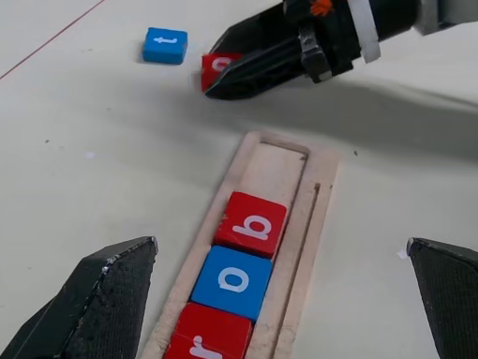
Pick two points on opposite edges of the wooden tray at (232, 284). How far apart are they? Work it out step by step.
Physical size ~ 6.0 cm
Opposite edges: (181, 268), (302, 306)
Size in pixels = sqrt((302 - 181)**2 + (306 - 268)**2) = 127 px
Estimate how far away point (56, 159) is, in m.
0.212
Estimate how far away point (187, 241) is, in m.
0.190
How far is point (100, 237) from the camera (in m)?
0.187
